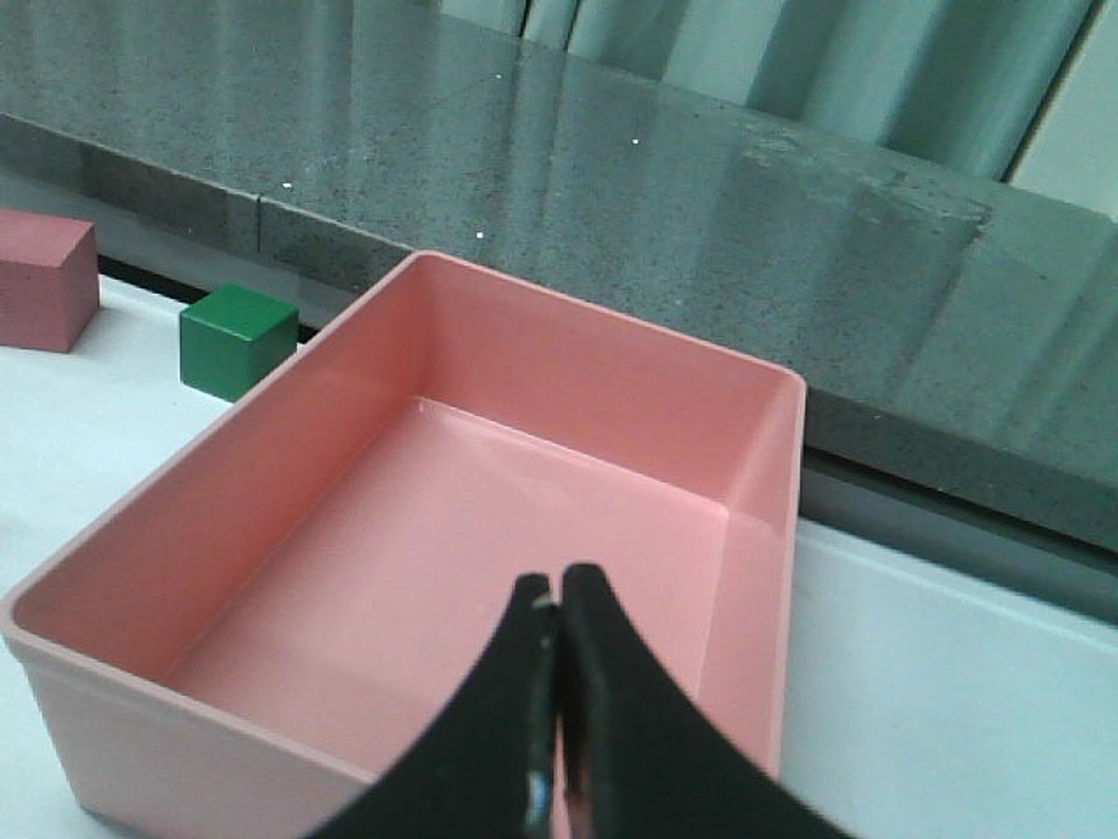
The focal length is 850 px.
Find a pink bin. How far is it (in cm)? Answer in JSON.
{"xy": [250, 637], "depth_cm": 37.2}
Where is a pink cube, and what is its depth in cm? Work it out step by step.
Location: (48, 252)
Endpoints: (49, 217), (49, 350)
Apparent size = 350 - 217 = 133 px
True size: about 8.1 cm
Depth = focal length * true size / apparent size = 850 * 8.1 / 133 = 51.8 cm
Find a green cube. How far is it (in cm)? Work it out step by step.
Location: (238, 332)
Endpoints: (216, 396), (251, 291)
Apparent size = sqrt((251 - 216)^2 + (396 - 291)^2) = 111 px
True size: about 6.6 cm
Depth = focal length * true size / apparent size = 850 * 6.6 / 111 = 50.5 cm
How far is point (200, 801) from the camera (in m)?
0.271
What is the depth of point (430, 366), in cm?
52.8
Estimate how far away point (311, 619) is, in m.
0.386
